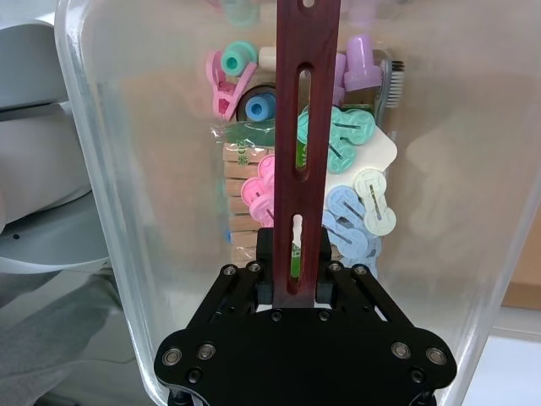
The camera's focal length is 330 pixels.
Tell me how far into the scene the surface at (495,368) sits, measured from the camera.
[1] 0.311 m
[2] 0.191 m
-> 1
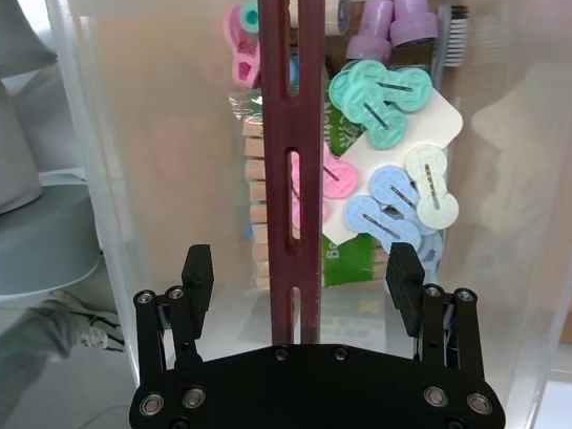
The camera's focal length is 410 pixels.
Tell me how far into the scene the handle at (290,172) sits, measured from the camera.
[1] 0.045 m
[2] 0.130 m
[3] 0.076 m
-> 2
